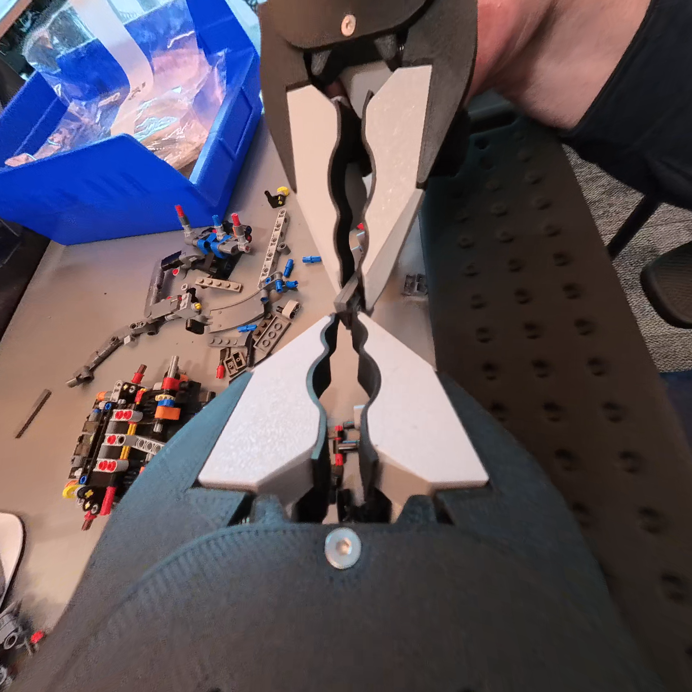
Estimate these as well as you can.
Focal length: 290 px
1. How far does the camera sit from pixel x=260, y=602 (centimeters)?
Roughly 4.3 centimeters.
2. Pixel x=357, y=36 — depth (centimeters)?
Somewhere near 11.0 centimeters.
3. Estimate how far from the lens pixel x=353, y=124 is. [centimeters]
Its depth is about 13.5 centimeters.
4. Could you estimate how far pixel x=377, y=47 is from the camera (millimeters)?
The camera is 113 millimeters from pixel x=377, y=47.
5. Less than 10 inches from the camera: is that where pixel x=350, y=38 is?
Yes.
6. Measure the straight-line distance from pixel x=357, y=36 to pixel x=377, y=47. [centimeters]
Somewhere around 0.8 centimeters.
